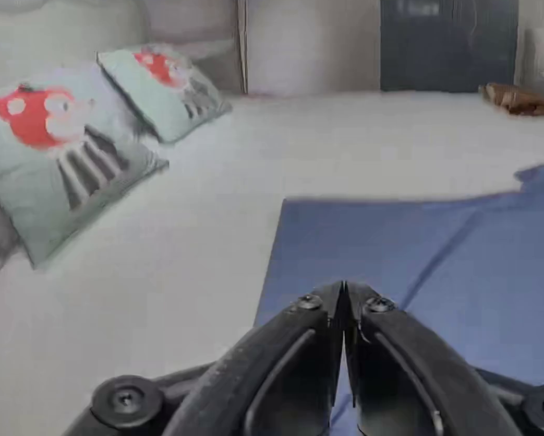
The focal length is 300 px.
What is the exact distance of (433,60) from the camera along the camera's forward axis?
87.81 inches

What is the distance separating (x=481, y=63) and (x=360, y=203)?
9.360 ft

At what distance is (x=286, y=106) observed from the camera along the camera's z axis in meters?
1.095

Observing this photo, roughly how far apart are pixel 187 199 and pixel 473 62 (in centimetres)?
296.2

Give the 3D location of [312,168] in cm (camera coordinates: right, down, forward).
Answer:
(8.5, -10.4, 62.1)

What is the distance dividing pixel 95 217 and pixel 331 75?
2.593 metres

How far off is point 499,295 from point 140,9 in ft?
5.620

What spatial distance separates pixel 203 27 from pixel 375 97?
1.596 meters

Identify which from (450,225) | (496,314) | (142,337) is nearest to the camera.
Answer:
(496,314)

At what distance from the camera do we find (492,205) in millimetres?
402

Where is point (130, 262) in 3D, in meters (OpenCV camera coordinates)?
(-0.223, 0.076, 0.441)

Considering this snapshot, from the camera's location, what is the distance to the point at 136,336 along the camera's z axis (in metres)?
0.331

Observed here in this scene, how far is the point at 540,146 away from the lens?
0.541m

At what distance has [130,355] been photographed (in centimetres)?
30.9

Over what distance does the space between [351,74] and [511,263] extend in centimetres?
266.7

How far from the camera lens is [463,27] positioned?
1.948 m

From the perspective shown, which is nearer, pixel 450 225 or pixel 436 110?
pixel 450 225

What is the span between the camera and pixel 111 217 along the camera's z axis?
556mm

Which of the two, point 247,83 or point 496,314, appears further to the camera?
point 247,83

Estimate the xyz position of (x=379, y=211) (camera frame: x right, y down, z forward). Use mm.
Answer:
(172, -7, 455)

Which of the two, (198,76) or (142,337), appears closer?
(142,337)

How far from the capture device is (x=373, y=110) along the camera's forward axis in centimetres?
93.7

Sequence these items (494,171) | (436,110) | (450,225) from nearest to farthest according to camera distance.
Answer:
1. (450,225)
2. (494,171)
3. (436,110)
